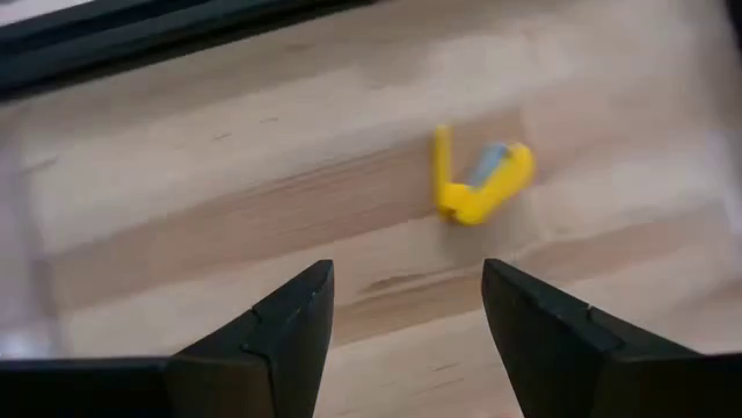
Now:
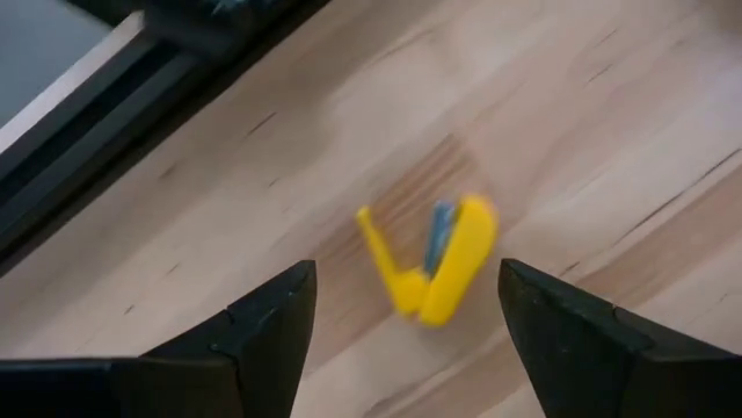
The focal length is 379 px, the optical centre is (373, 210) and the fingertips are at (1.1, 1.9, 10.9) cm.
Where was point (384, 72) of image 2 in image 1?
[486, 44]
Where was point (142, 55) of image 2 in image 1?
out of view
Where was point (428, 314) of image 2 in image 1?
[463, 215]
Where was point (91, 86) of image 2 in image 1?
out of view
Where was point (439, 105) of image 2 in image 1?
[518, 83]
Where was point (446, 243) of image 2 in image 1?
[494, 169]
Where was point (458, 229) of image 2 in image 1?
[505, 163]
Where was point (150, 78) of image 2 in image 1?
out of view
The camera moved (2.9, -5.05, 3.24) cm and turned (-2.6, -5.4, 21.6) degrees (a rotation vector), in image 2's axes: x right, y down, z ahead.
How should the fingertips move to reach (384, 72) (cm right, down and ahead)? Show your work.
Match in image 1: (486, 44)
Lens distortion: small
Corrected for the turn = (486, 44) rotated by (2.6, 5.4, -21.6) degrees = (452, -20)
Parallax in y = -20 − 72 = -92 px
Pixels from centre = -20 − 210 = -230 px
Depth = (focal length × move down − pixels from centre × move ahead) ÷ parallax = (379 × (-5.05) − (-230) × 3.24) ÷ (-92) = (-1913.95 − (-745.2)) ÷ (-92) = -1168.75 ÷ (-92) = 12.7 cm
Right of the camera = (x − centre x) × depth ÷ focal length = (384 − 373) × 12.7 ÷ 379 = 0.4 cm
Down from the camera = (y − centre y) × depth ÷ focal length = (72 − 210) × 12.7 ÷ 379 = -4.6 cm
Offset = (right, down, depth) − fingertips = (0.4, -4.6, 12.7) − (1.1, 1.9, 10.9) = (-0.7, -6.5, 1.8) cm
Is that point where the fingertips would close? no
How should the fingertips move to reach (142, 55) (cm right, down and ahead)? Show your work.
Match in image 1: out of view, so can't triangulate
Estimated depth ≈ 11.3 cm
Right of the camera = (x − centre x) × depth ÷ focal length = (142 − 373) × 11.3 ÷ 379 = -6.9 cm
Down from the camera = (y − centre y) × depth ÷ focal length = (55 − 210) × 11.3 ÷ 379 = -4.6 cm
Offset = (right, down, depth) − fingertips = (-6.9, -4.6, 11.3) − (1.1, 1.9, 10.9) = (-8.0, -6.5, 0.4) cm
Is that point where the fingertips would close? no
